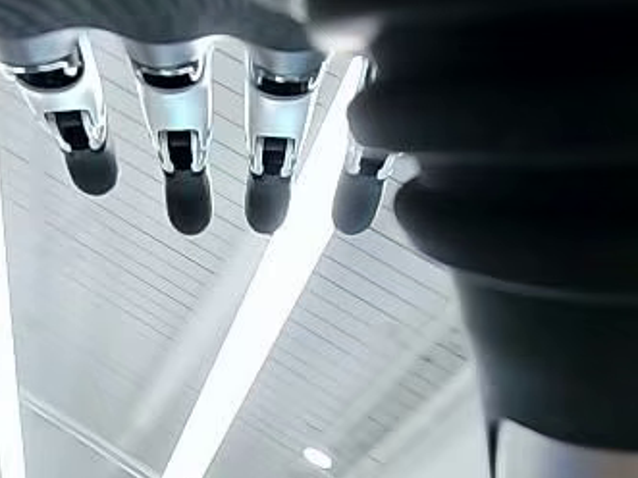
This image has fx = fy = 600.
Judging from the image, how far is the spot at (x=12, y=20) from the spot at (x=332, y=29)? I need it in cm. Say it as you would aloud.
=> five centimetres
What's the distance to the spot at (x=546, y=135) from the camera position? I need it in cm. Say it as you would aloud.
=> seven centimetres
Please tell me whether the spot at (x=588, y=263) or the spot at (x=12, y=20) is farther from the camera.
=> the spot at (x=12, y=20)
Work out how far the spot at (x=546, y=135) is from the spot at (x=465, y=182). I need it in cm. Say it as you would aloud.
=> one centimetre
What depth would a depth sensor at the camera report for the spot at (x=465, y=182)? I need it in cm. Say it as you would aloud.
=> eight centimetres
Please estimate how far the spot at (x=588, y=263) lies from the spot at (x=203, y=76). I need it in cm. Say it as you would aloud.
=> eleven centimetres
